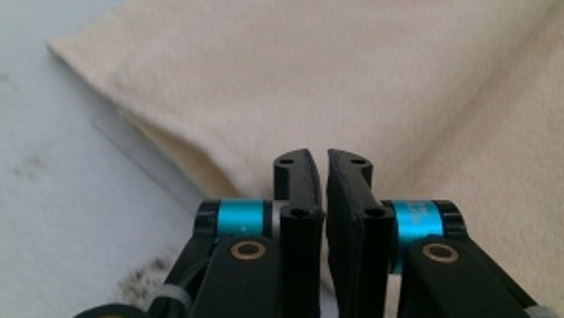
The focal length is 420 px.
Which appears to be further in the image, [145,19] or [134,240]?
[145,19]

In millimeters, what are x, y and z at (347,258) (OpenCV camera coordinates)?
(13, 20, 83)

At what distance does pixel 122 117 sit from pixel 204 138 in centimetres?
4.4

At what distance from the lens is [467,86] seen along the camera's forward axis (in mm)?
176

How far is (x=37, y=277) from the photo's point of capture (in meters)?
0.14

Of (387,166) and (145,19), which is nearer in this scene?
(387,166)

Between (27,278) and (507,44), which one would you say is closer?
(27,278)

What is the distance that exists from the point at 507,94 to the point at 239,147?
12.3cm

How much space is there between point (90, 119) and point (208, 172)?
6.2 centimetres

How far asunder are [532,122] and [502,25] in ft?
0.16

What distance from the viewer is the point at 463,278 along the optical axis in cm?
6.4

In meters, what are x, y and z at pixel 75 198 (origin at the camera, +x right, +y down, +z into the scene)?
(-0.077, 0.015, 0.153)

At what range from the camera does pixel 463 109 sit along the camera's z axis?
176 millimetres

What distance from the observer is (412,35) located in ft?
0.62

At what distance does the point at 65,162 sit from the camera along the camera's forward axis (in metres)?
0.16

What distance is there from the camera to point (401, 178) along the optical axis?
15.4 centimetres

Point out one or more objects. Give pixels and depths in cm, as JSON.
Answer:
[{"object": "towel", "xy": [448, 61], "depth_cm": 17.8}]

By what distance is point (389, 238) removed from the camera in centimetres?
7.8
